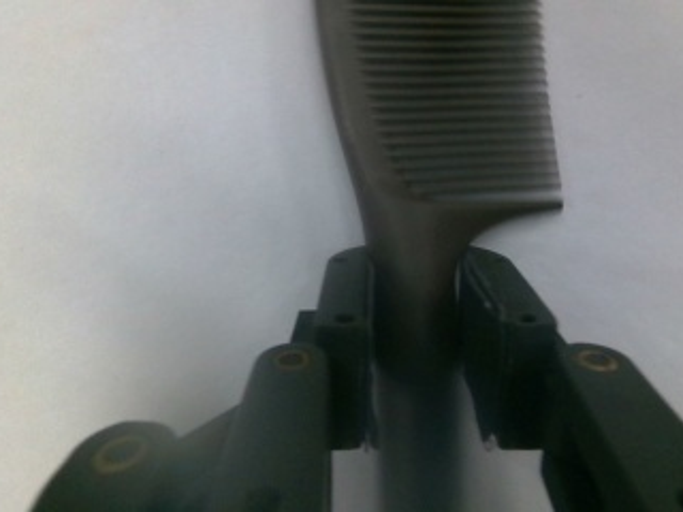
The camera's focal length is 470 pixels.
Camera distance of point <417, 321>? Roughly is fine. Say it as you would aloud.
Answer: eight centimetres
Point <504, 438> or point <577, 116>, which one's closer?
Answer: point <504, 438>
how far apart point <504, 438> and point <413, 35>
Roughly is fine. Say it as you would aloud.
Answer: seven centimetres
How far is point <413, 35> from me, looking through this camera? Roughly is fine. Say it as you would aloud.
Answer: eight centimetres
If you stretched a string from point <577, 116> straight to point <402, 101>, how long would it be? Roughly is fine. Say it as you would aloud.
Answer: five centimetres
